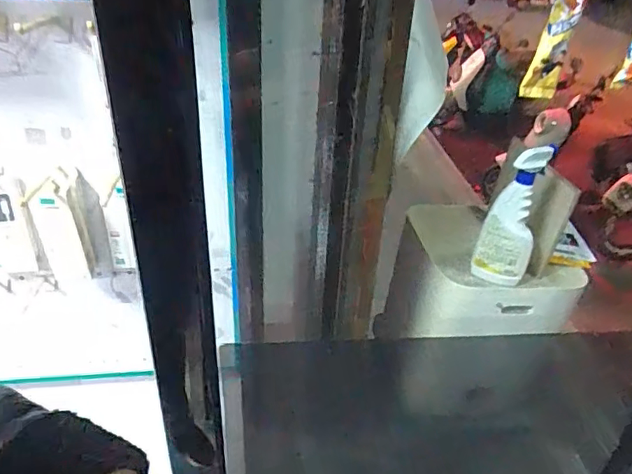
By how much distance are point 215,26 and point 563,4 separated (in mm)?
429

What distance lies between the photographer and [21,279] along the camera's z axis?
844mm

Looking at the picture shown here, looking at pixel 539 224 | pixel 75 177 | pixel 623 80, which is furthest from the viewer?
pixel 539 224

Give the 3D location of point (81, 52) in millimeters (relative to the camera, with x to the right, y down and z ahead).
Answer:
(-293, -230, 665)

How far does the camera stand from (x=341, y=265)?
38.45 inches

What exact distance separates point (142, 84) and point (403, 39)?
1.194 ft

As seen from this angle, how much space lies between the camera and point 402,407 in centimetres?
123.7

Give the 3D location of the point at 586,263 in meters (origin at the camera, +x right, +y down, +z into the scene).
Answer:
(0.556, 0.055, 1.096)

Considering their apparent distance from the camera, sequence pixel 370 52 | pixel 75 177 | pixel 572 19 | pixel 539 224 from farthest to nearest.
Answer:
pixel 539 224 → pixel 75 177 → pixel 370 52 → pixel 572 19

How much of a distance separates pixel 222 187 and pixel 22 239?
305mm

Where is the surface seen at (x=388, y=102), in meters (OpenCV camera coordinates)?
(0.104, -0.193, 0.764)

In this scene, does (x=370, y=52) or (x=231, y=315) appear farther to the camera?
(x=231, y=315)

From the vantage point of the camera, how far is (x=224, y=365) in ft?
3.347

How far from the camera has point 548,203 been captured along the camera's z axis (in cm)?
98.2

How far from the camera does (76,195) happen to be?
0.754 metres

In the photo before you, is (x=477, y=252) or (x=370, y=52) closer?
(x=370, y=52)

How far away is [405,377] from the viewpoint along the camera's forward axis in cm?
119.8

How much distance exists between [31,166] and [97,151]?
3.80 inches

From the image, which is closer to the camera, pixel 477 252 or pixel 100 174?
pixel 100 174

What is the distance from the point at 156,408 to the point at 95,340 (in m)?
0.197

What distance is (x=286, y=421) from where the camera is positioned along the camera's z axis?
119.4cm

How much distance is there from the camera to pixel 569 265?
1.086 meters

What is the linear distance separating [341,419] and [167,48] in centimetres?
94.7
